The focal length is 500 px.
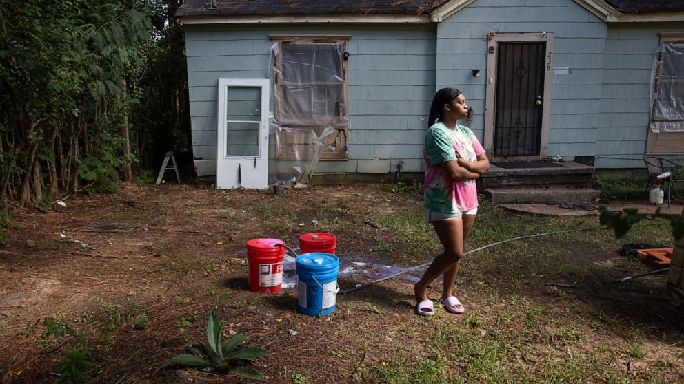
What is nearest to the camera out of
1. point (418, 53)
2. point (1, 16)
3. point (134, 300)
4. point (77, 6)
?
point (134, 300)

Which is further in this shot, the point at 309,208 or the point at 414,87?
the point at 414,87

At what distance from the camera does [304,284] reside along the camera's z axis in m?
3.37

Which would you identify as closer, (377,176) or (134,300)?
(134,300)

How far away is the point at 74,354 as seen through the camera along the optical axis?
243cm

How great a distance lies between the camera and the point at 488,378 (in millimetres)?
2760

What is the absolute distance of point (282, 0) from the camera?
8.45 meters

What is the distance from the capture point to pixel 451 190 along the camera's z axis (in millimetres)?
3273

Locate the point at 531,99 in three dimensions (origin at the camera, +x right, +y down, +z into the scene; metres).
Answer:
(3.23, -1.58, 8.52)

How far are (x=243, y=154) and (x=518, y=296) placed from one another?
5.68 m

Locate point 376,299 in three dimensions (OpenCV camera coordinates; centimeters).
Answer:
(27, 83, 386)

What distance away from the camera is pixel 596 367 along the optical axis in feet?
9.57

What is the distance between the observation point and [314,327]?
329 centimetres

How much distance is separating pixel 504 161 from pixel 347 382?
673 cm

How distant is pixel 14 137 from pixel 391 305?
16.5ft

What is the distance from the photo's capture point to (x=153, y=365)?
2709 mm

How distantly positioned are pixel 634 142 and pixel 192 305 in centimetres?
841

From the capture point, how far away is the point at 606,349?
314 cm

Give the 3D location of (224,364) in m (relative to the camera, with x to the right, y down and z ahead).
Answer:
(-0.63, 0.92, 2.67)

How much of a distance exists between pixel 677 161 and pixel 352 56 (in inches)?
240

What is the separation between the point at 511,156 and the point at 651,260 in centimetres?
411

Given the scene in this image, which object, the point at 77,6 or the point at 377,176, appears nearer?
the point at 77,6

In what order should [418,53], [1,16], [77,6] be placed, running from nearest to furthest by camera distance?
1. [1,16]
2. [77,6]
3. [418,53]
